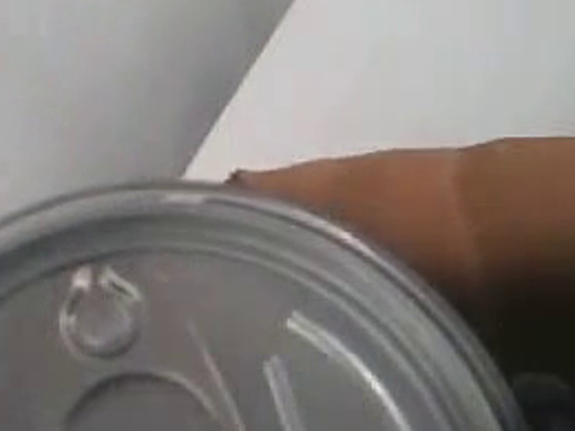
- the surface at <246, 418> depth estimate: 3.6 inches
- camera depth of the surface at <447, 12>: 30.1 inches
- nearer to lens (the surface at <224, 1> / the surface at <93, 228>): the surface at <93, 228>
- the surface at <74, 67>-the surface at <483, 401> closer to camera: the surface at <483, 401>
